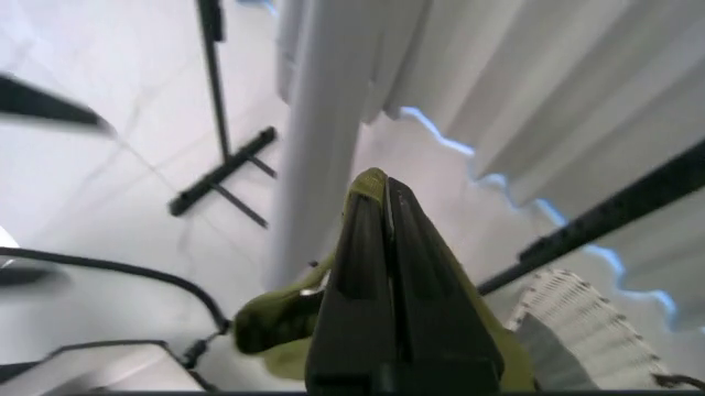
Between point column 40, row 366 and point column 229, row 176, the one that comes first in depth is point column 40, row 366.
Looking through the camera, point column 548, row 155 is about 1.082 m away.
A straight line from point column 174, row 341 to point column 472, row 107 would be 1.088 m long.
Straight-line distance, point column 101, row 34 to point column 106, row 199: 0.691 m.
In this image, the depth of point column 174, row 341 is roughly 0.826 m.
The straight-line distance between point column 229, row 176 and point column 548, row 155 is 0.965 m.
